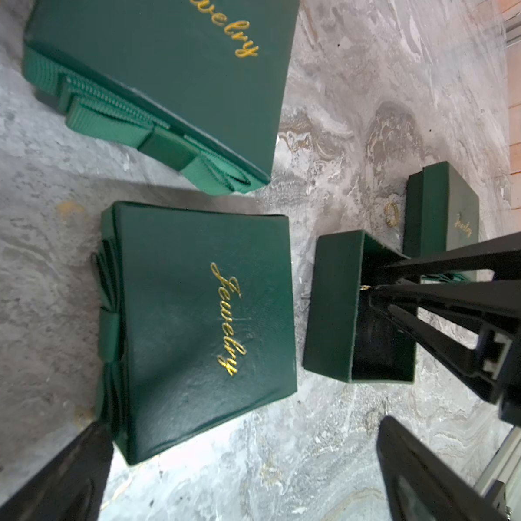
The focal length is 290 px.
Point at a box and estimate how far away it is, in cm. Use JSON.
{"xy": [194, 272], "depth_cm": 11.2}
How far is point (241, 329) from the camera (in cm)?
12.5
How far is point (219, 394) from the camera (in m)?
0.12
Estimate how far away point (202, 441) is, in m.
0.14
